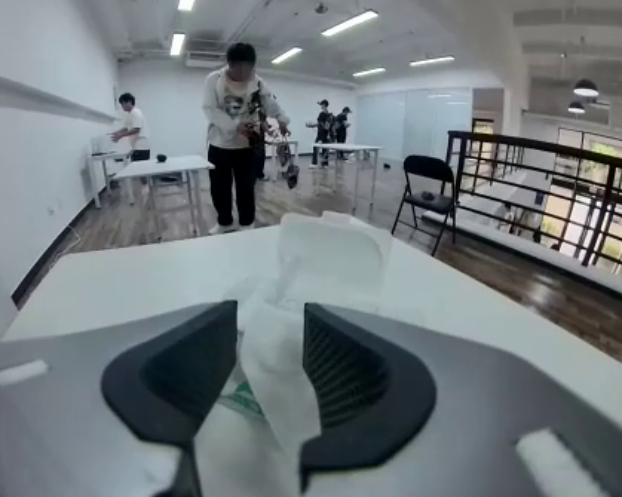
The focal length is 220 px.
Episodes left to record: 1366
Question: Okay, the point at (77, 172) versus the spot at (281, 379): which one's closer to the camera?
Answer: The spot at (281, 379)

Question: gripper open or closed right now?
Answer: It's open, with a clear gap between the two black fingers.

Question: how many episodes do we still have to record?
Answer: There are 1366 episodes left to record.

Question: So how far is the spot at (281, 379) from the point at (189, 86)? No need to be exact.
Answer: 6.2 meters

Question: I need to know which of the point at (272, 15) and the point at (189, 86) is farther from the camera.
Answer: The point at (189, 86)

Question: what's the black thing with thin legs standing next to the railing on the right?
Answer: a black chair

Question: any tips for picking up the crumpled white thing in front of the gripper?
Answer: Use a light grip and lift slowly, since it looks thin and could tear or slip.

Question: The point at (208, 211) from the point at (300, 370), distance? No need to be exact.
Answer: 2.7 meters

